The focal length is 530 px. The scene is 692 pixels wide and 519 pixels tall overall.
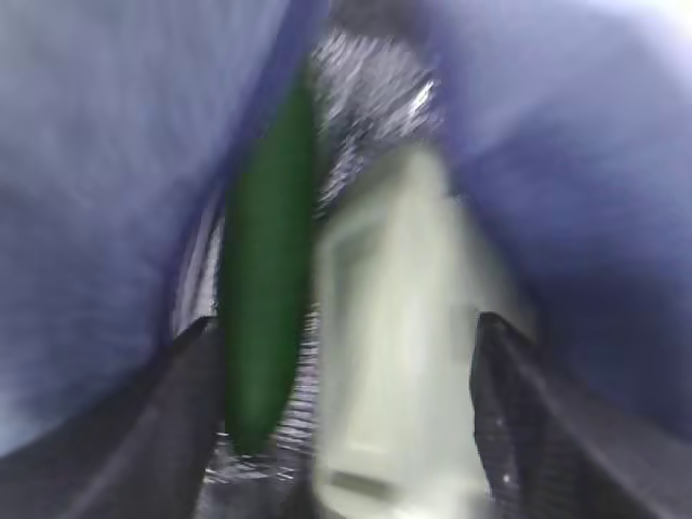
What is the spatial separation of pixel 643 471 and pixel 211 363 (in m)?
0.076

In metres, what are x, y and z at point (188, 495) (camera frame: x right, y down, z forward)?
(-0.029, 0.046, 0.097)

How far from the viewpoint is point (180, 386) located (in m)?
0.091

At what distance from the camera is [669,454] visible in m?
0.068

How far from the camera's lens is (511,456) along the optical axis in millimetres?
94

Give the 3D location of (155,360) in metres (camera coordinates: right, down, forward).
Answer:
(-0.034, 0.021, 0.094)

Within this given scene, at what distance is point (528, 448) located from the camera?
8.7 centimetres

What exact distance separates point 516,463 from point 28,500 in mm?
73

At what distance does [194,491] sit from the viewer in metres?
0.100

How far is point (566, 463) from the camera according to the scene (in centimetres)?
7.2

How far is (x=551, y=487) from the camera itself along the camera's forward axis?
7.7 cm

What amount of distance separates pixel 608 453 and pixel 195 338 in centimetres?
7.1

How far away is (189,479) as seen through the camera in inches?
3.83

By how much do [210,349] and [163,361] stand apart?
0.014 meters
